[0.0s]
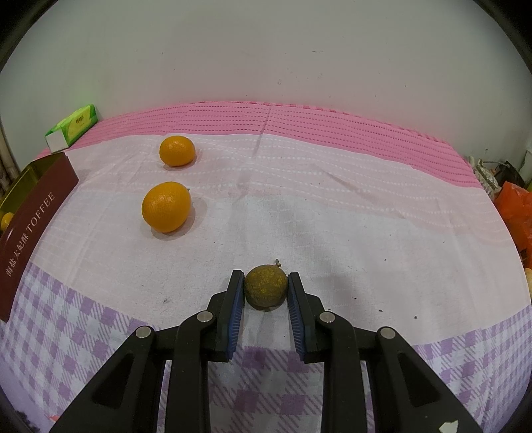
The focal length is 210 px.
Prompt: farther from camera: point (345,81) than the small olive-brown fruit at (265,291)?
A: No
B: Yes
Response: B: Yes

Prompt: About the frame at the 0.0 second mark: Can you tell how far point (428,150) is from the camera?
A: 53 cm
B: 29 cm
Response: B: 29 cm

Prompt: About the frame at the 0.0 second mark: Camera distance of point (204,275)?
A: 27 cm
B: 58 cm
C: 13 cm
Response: C: 13 cm

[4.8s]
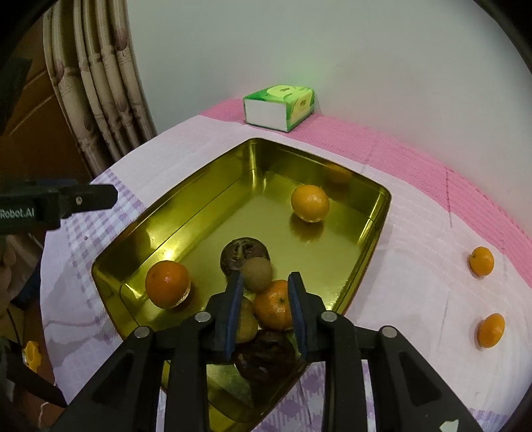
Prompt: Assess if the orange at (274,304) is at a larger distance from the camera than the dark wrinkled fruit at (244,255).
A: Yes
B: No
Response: B: No

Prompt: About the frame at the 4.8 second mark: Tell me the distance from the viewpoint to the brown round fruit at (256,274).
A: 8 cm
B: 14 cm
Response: B: 14 cm

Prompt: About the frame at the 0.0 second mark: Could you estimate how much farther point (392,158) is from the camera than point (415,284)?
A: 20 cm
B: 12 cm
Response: B: 12 cm

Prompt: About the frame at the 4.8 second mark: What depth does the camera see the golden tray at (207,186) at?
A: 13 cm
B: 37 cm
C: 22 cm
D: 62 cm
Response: C: 22 cm

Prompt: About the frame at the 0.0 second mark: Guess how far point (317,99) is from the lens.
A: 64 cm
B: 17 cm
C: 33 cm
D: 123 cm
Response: C: 33 cm

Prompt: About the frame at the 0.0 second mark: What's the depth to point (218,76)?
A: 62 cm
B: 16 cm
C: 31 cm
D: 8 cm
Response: C: 31 cm

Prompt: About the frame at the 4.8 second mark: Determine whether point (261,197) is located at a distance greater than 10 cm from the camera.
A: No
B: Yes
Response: B: Yes

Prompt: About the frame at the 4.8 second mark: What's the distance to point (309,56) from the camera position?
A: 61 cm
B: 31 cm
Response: B: 31 cm

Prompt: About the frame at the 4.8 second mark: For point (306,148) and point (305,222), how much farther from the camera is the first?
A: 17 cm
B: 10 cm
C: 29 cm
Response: B: 10 cm

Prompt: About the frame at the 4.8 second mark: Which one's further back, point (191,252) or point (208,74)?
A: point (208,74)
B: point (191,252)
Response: A: point (208,74)

